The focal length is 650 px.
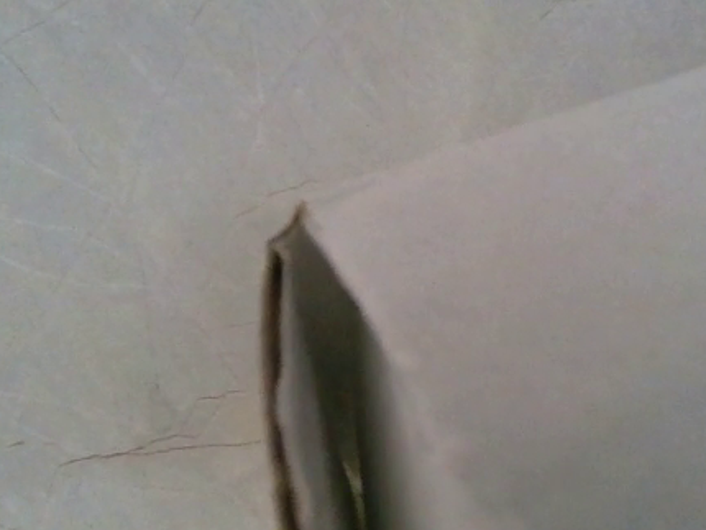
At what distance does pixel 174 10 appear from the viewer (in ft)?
0.415

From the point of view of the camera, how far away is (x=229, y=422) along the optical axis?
12.8cm

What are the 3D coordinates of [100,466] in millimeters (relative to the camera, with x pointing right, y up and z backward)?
(-49, -39, -125)

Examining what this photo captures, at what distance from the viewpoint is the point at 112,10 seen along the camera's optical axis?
0.125 metres

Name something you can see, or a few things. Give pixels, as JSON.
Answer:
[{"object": "white paper box", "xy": [639, 360]}]

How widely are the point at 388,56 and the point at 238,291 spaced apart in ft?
0.184

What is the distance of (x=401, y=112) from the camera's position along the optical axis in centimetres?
13.3

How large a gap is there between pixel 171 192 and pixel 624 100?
10.0cm

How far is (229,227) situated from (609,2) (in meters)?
0.095

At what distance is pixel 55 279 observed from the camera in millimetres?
124

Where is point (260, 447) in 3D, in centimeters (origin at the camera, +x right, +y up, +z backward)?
(-1.9, -3.7, -12.9)

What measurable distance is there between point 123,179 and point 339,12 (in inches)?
2.11

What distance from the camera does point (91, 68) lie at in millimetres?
124

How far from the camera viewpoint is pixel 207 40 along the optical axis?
0.127 meters

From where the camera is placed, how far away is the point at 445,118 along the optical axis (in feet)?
0.441
